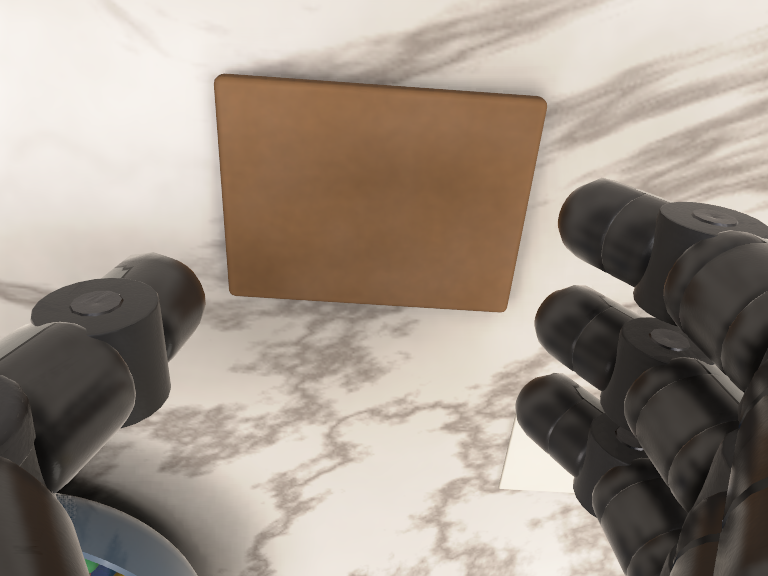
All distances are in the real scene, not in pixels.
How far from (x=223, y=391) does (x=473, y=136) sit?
170 millimetres

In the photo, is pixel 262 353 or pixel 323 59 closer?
pixel 323 59

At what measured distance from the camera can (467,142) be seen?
0.693 feet

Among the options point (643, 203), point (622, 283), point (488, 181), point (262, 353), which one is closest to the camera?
point (643, 203)

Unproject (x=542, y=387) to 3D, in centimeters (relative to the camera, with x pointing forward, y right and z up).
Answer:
(16.7, 4.6, -2.9)

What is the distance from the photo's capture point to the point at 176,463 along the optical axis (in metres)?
0.31

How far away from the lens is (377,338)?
26.6cm

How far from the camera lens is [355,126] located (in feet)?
0.69

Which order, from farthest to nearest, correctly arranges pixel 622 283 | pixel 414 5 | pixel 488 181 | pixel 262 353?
1. pixel 262 353
2. pixel 622 283
3. pixel 488 181
4. pixel 414 5

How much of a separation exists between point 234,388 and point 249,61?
0.499ft

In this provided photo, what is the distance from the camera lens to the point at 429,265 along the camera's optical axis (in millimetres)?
236

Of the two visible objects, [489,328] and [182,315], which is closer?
[182,315]

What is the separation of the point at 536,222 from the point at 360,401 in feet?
0.40

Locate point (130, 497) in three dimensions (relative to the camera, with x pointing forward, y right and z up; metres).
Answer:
(0.319, -0.141, -0.117)

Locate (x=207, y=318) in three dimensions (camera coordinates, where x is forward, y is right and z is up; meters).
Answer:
(0.261, -0.080, -0.014)

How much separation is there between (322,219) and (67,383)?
132 mm

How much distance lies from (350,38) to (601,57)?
9.0 cm

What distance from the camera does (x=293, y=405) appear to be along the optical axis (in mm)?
286

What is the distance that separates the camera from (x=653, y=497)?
0.429 ft

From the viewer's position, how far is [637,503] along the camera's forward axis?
132 millimetres

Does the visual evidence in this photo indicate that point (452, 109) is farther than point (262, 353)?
No

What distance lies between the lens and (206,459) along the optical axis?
0.30 meters

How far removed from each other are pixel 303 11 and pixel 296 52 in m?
0.01
